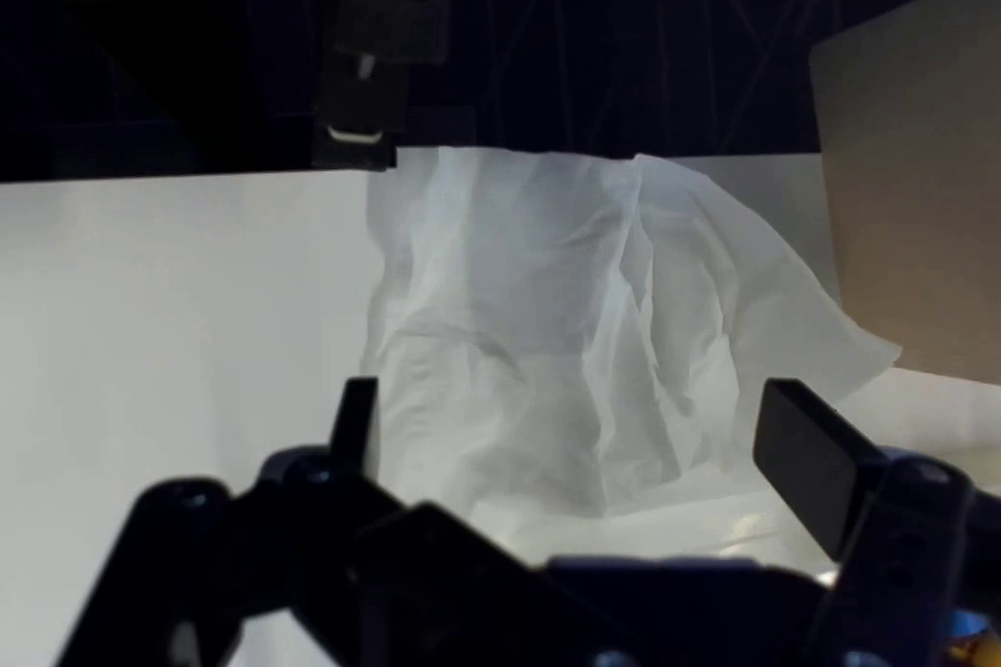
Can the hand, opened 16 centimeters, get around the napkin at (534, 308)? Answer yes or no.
no
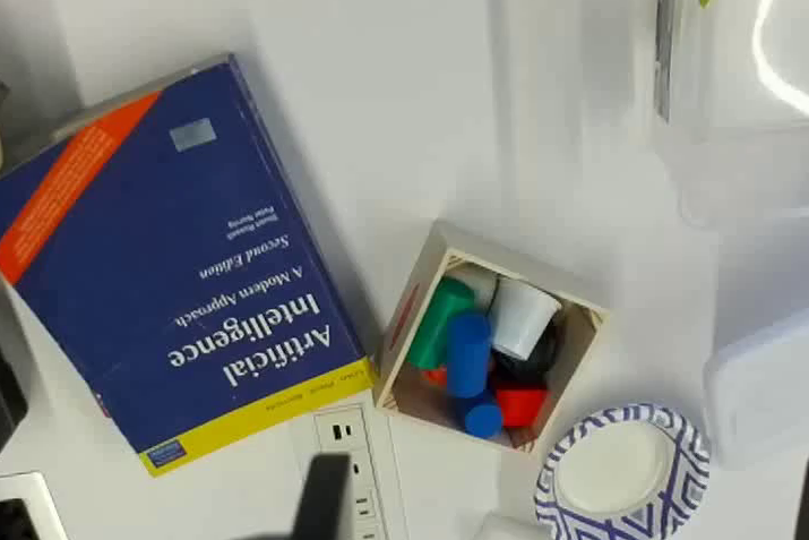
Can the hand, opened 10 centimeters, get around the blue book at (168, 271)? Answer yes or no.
no
